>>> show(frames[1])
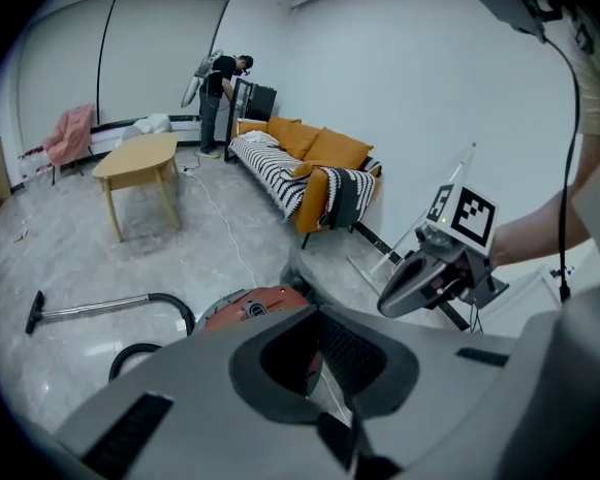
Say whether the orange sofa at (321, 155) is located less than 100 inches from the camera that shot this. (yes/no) yes
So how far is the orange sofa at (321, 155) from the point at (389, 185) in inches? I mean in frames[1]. 23.7
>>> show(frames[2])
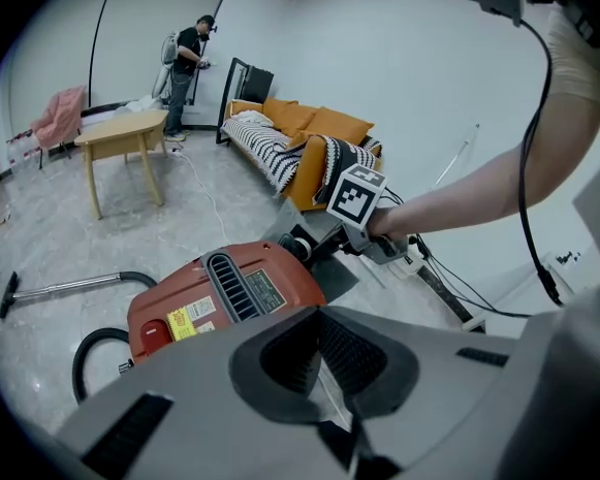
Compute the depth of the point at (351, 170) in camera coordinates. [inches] 8.5
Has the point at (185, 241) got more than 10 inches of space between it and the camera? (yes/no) yes
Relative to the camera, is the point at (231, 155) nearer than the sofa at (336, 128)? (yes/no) no
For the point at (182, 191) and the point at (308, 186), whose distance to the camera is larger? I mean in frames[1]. point at (182, 191)
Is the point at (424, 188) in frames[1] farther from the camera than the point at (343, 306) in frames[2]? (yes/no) yes
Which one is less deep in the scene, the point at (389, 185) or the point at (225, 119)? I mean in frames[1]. point at (389, 185)
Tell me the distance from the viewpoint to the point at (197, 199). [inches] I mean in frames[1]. 46.1
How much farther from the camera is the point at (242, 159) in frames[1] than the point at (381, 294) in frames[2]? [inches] 25.6
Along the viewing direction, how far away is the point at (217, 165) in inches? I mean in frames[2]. 50.5
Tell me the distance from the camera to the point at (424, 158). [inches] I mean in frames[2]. 30.6
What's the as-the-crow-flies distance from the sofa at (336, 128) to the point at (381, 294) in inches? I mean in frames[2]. 45.5
